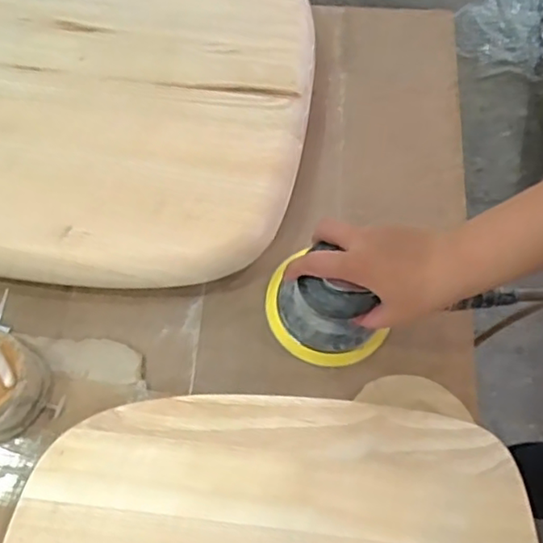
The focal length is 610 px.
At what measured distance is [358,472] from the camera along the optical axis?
0.498 meters

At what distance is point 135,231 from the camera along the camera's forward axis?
559 mm

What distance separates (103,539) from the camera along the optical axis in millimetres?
474

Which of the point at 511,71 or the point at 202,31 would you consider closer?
the point at 202,31

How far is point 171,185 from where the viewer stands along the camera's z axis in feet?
1.891

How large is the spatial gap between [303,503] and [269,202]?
0.856ft

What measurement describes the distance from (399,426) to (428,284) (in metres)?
0.128

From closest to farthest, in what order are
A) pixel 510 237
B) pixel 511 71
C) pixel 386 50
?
pixel 510 237 < pixel 386 50 < pixel 511 71

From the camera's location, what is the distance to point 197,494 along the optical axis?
19.24 inches

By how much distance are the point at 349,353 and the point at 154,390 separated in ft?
0.595

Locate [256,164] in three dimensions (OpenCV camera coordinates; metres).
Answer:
(-0.015, -0.103, 0.581)

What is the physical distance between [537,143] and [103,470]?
1.225m

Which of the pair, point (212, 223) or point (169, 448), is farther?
point (212, 223)

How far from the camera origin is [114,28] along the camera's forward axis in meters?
0.647

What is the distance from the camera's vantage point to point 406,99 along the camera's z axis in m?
0.675

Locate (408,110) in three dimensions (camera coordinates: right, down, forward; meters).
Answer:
(0.151, -0.178, 0.671)

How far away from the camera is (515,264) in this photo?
436 millimetres

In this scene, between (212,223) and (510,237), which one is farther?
(212,223)

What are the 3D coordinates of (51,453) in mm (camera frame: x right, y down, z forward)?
(-183, 151, 501)

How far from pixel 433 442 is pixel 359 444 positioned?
6.0 centimetres

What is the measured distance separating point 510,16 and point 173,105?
1249mm

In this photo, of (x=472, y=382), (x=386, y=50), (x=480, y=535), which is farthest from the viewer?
(x=386, y=50)

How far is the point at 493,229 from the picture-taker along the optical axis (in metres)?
0.442
